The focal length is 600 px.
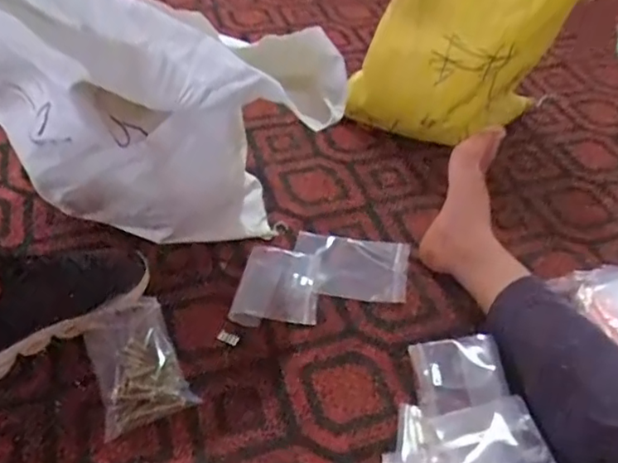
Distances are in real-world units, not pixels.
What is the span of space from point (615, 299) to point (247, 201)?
1.520ft

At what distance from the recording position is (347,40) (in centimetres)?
126.3

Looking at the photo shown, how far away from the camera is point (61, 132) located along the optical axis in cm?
53.6

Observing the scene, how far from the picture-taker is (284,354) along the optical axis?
676mm

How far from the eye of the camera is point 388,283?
0.744 meters

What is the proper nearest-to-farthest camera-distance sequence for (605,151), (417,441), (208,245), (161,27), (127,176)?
(161,27) < (417,441) < (127,176) < (208,245) < (605,151)

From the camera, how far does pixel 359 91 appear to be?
1.087m

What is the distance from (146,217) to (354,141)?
0.425 metres

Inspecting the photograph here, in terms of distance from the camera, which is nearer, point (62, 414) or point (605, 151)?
point (62, 414)

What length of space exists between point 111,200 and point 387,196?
40.0cm

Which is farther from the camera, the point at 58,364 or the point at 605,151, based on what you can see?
the point at 605,151

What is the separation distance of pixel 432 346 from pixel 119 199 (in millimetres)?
400

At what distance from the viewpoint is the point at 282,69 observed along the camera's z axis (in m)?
0.563

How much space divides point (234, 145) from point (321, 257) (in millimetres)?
179

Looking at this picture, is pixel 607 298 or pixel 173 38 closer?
pixel 173 38

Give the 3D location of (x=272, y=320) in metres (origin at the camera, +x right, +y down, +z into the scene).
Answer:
(-0.042, 0.104, 0.694)

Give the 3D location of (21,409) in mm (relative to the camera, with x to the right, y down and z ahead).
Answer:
(-295, 183, 612)

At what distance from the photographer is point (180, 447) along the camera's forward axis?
0.586 m

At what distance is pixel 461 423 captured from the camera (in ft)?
1.958

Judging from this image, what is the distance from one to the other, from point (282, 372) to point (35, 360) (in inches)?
10.47

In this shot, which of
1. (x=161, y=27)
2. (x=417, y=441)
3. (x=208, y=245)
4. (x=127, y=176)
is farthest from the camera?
(x=208, y=245)

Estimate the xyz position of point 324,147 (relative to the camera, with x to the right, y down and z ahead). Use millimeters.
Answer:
(24, -135, 963)

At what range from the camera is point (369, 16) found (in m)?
1.325
